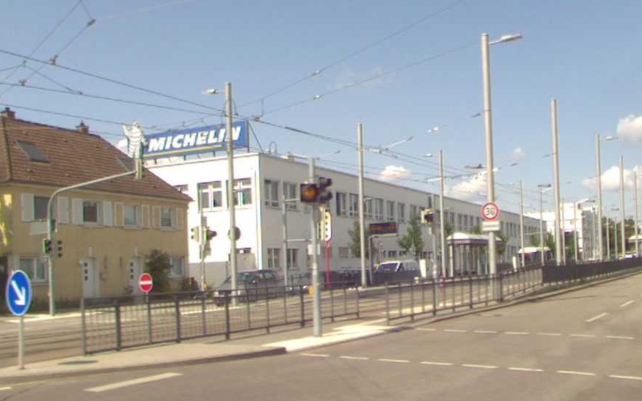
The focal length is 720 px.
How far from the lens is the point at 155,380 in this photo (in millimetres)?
9087

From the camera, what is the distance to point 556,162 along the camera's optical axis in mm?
34094

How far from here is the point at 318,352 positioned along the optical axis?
12274 millimetres

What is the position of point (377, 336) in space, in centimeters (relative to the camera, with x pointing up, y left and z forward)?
(-271, -118, 1476)

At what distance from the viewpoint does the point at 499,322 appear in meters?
17.6

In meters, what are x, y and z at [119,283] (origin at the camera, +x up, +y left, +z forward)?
(-4.51, 11.25, 40.98)

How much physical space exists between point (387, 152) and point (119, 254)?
2076cm

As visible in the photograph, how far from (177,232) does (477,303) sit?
27617 mm

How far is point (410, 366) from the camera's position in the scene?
33.9 feet

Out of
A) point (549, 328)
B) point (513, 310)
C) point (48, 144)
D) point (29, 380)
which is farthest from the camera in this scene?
point (48, 144)

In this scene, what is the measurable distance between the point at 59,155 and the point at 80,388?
34423 millimetres

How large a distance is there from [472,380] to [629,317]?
11.8 metres

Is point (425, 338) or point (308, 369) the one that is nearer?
point (308, 369)

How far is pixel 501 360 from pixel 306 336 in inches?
191

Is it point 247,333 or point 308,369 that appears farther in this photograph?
point 247,333

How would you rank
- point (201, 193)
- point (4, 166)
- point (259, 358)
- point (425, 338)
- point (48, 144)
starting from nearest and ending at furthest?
point (259, 358)
point (425, 338)
point (4, 166)
point (48, 144)
point (201, 193)

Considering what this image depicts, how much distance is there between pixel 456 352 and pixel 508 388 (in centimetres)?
357

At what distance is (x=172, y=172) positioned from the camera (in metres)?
59.4

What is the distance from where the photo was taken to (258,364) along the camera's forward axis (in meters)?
10.5

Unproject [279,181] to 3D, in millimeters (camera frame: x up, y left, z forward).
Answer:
(1406, 3273, 57911)

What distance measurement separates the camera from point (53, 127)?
143 feet

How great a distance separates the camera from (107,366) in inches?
389
